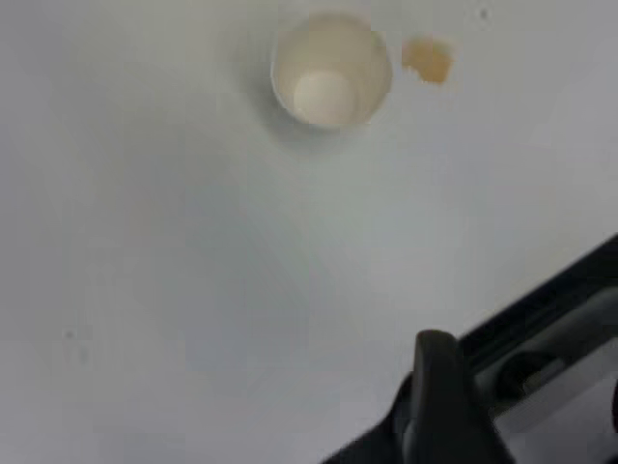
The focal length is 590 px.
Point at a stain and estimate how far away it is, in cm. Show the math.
Location: (426, 55)
Edge pixels: (401, 51), (450, 67)
Span in pixels = √((450 - 401)² + (67 - 51)²) = 52 px
True span ≈ 4.9 cm
Depth = focal length · true span / span in pixels = 590 · 4.9 / 52 = 55.6 cm
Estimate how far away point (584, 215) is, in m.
0.568
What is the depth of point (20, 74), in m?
0.552
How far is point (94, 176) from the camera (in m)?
0.552
